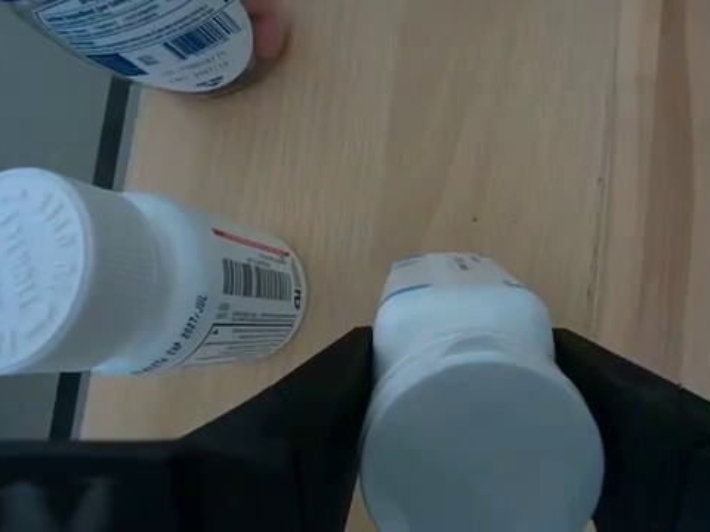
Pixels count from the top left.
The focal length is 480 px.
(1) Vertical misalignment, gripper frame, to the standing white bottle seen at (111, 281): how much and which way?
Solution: Offset is 2 cm up.
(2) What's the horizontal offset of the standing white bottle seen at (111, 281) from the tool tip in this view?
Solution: Roughly 7 cm to the left.
